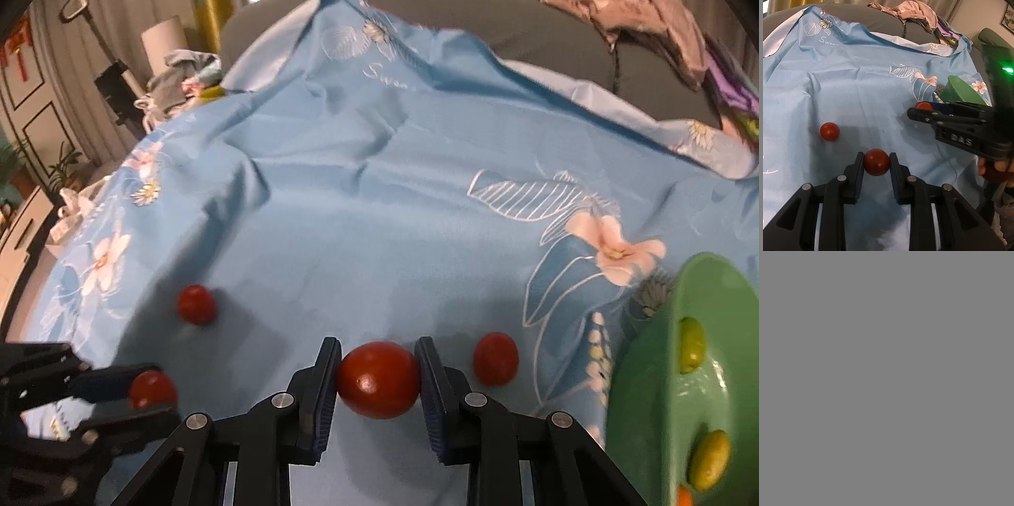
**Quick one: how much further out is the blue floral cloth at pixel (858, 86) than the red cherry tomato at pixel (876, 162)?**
13.9cm.

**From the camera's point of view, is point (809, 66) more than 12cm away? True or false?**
True.

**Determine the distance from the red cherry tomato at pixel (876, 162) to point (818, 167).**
6.7cm.

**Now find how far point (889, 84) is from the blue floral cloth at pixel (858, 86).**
7.7cm.

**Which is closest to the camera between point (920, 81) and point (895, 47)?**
Point (920, 81).

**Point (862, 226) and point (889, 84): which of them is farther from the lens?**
Point (889, 84).

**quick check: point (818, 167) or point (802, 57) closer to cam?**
Point (818, 167).

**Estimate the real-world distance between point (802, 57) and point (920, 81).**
35.9cm.

